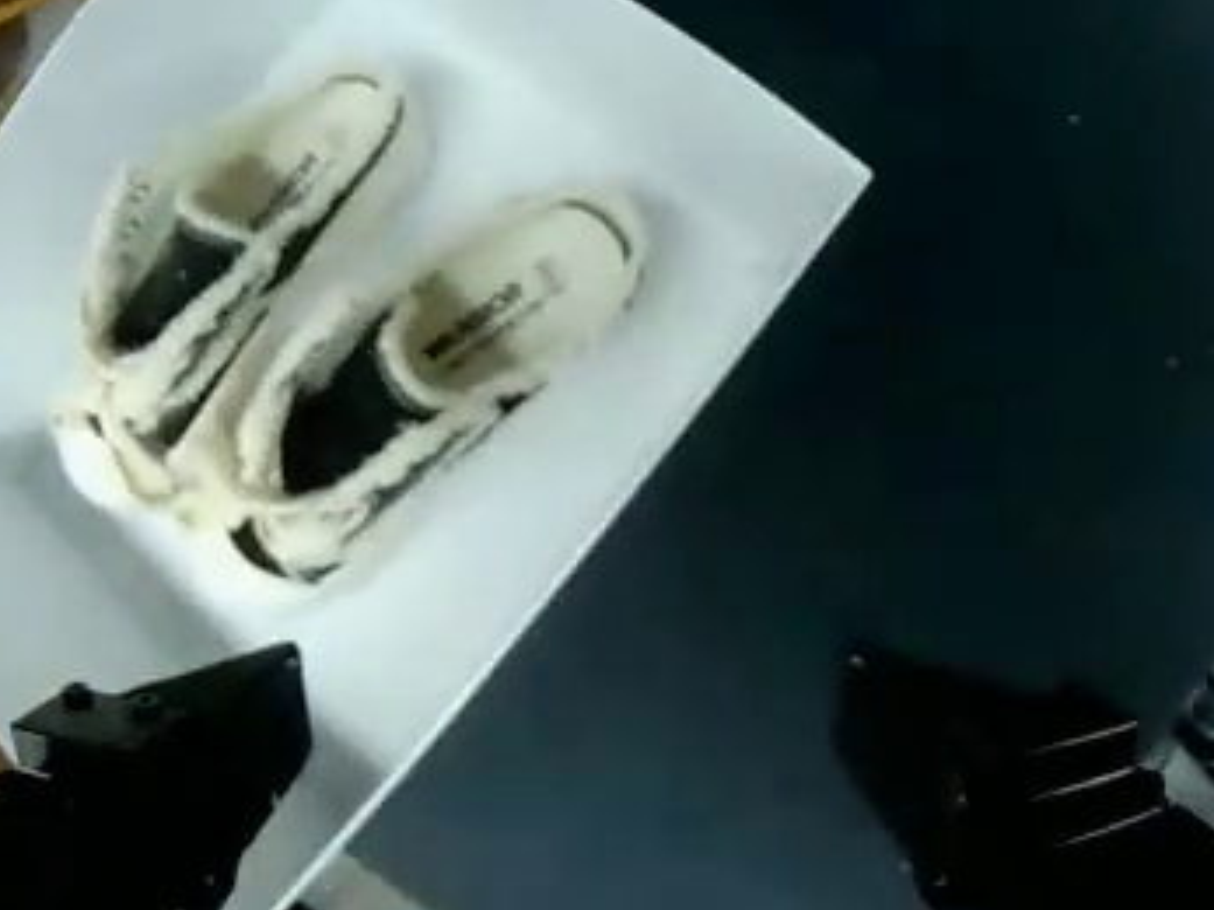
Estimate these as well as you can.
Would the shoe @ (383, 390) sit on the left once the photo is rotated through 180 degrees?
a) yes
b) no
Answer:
b
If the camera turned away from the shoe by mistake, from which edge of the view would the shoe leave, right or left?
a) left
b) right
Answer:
a
